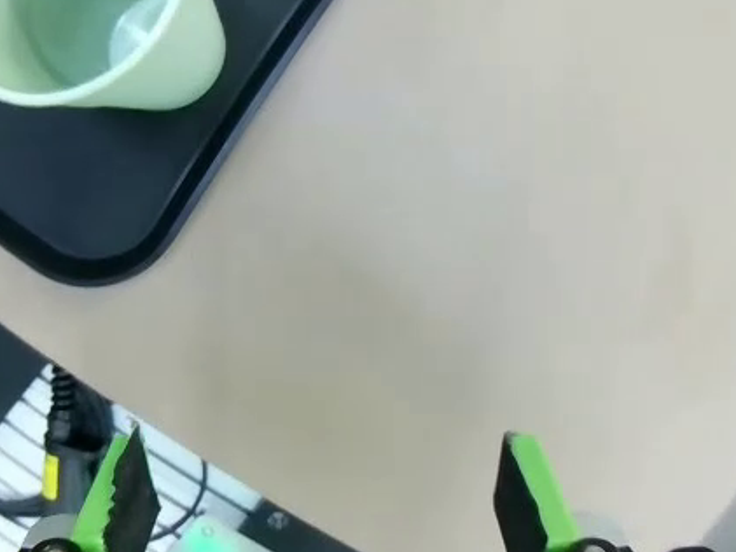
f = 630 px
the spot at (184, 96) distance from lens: 11.0 in.
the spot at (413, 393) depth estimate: 14.1 in.
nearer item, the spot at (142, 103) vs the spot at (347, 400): The spot at (142, 103).
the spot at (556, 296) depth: 14.0 in.
